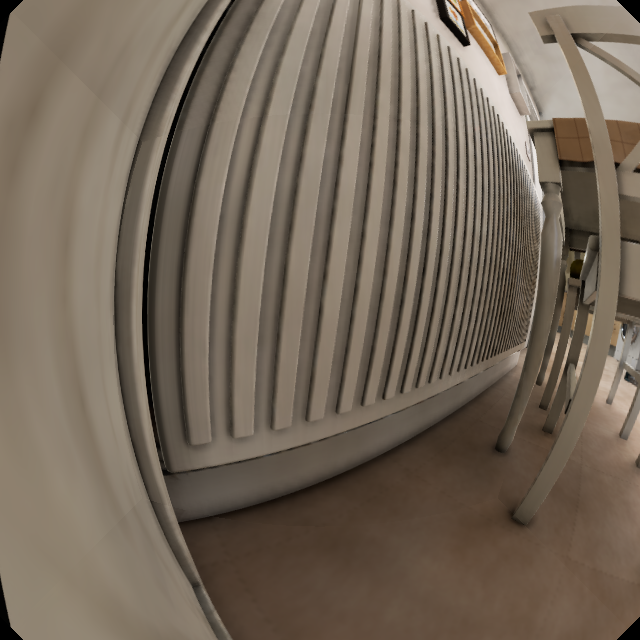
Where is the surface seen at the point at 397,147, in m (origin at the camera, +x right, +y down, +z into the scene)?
(0.074, -0.164, 0.206)

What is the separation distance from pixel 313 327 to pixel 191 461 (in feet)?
0.455

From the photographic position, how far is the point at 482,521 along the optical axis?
0.857 feet

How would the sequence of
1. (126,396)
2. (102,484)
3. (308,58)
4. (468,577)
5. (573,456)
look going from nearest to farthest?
(102,484) < (126,396) < (308,58) < (468,577) < (573,456)

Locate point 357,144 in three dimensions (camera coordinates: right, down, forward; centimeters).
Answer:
(3.0, -14.1, 17.7)

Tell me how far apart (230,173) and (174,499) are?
1.083 feet

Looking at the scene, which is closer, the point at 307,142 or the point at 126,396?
the point at 126,396

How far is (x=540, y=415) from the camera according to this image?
0.595 meters

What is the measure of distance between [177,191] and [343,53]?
199mm

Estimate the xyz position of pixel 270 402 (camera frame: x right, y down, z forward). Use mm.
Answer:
(-37, 62, 189)

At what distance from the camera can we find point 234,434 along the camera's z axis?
170mm

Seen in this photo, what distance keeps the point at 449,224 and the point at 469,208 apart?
0.074m

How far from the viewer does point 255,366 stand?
0.559 feet

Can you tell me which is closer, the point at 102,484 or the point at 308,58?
the point at 102,484

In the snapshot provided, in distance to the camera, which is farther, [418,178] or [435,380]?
[435,380]

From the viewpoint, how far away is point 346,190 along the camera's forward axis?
18.1cm

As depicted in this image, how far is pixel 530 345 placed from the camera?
0.408 metres

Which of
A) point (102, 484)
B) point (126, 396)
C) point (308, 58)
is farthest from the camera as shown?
point (308, 58)

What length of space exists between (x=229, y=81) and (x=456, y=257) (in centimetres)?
30.9

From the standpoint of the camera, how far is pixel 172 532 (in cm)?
8.1

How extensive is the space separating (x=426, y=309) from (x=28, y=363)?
0.302 metres

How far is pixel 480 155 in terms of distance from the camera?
0.324 m

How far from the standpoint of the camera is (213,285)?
14.7 cm
